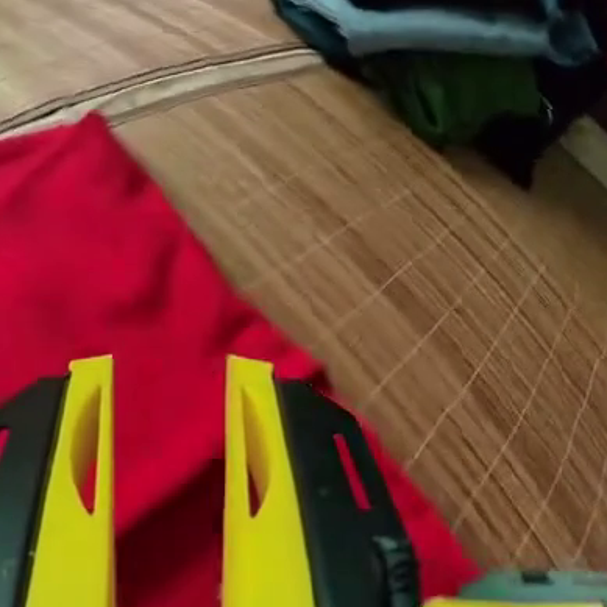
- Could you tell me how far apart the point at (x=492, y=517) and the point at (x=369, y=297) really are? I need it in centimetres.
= 19.6
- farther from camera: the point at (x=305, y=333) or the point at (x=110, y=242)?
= point at (x=305, y=333)
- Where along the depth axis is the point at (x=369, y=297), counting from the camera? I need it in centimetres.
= 35.9
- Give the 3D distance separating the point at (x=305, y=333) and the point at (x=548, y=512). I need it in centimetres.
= 26.9
